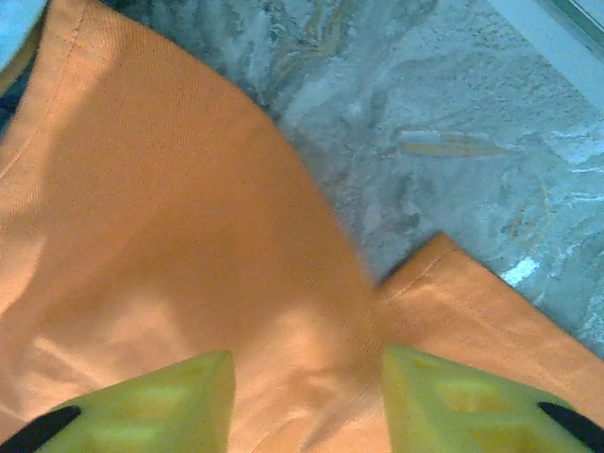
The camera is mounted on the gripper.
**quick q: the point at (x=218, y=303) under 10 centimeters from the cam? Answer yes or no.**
no

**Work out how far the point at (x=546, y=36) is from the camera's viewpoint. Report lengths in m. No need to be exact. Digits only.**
0.16

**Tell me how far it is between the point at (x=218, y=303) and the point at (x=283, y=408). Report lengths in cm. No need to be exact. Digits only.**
7

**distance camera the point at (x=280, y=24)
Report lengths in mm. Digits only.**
175

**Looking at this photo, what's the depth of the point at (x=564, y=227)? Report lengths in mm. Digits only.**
174

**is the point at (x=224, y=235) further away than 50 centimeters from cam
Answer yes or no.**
no

